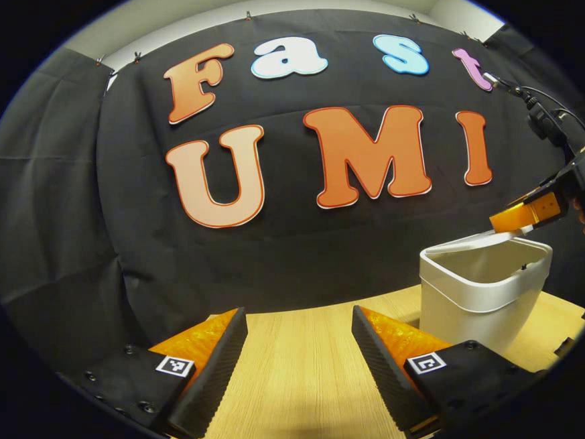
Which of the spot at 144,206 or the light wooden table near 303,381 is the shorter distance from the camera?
light wooden table near 303,381

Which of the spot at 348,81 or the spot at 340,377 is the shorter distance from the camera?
spot at 340,377

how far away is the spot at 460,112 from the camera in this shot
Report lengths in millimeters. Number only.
448

